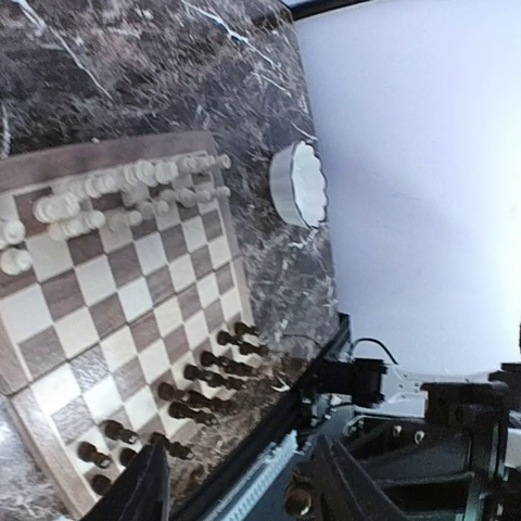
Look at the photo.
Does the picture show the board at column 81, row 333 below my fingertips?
no
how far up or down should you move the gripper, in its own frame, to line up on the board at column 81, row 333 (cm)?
down: 6.2 cm
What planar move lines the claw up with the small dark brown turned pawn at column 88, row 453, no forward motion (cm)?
left: 11.1 cm; down: 14.1 cm
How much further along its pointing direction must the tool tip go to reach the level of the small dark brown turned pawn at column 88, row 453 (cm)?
9.8 cm
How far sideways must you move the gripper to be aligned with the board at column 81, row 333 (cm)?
left: 11.1 cm
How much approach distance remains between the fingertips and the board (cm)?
14.4 cm
